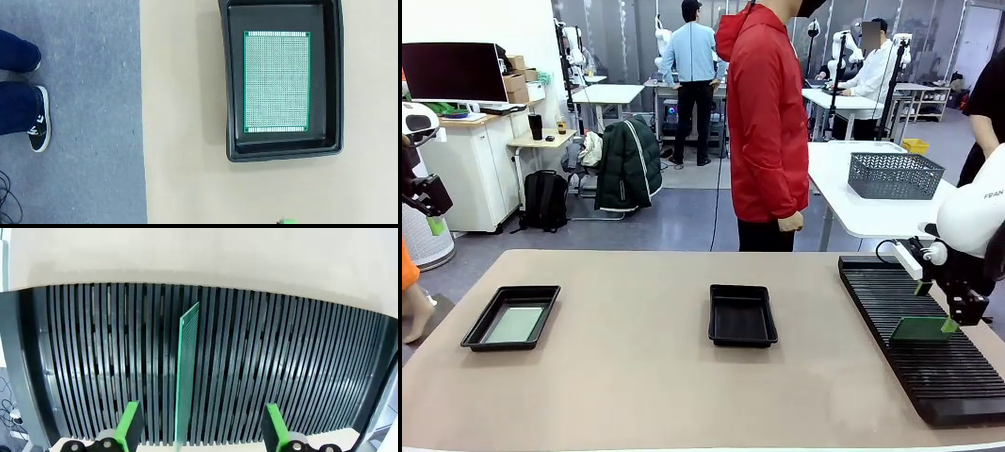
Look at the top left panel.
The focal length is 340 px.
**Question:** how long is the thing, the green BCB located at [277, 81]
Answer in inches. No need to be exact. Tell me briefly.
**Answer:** I'd put the green BCB located at [277, 81] at 5in.

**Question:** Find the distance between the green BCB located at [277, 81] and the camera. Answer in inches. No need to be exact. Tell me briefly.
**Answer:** 15in or so.

